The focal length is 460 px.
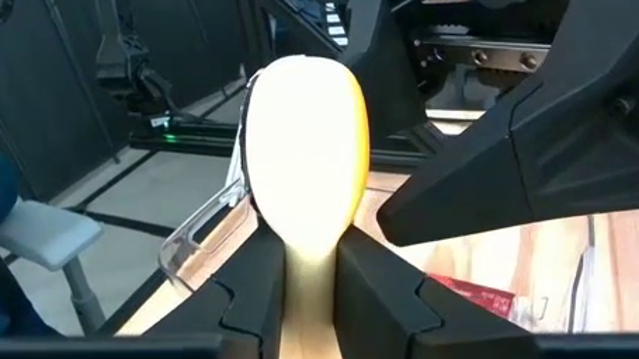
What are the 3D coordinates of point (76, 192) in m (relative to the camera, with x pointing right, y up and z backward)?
(-1.416, -0.079, -2.520)

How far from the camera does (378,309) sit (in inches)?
2.89

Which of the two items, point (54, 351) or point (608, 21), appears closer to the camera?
point (54, 351)

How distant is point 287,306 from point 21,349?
0.067 m

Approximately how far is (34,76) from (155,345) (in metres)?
2.815

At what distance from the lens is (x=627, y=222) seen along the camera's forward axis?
441 mm

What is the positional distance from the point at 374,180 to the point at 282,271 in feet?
1.559

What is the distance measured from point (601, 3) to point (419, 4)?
0.273 feet

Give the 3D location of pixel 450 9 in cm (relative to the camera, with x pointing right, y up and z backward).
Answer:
(5.0, 6.6, -18.1)

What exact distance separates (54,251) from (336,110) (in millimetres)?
631

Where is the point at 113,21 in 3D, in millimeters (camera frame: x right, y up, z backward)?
(-298, 228, -624)

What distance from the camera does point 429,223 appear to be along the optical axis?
11.9cm

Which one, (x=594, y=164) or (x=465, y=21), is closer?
(x=594, y=164)

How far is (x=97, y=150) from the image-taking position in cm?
269.6

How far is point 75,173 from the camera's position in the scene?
259.0 cm

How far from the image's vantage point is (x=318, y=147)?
3.80 inches

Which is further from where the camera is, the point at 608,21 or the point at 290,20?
the point at 290,20

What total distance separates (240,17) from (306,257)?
1.624ft

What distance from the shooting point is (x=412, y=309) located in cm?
6.8

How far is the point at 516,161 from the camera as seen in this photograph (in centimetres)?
11.3

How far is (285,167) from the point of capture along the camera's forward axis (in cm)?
9.6

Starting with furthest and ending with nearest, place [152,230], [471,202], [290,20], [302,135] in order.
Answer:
[152,230], [290,20], [471,202], [302,135]

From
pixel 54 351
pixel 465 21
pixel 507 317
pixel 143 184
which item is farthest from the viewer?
pixel 143 184
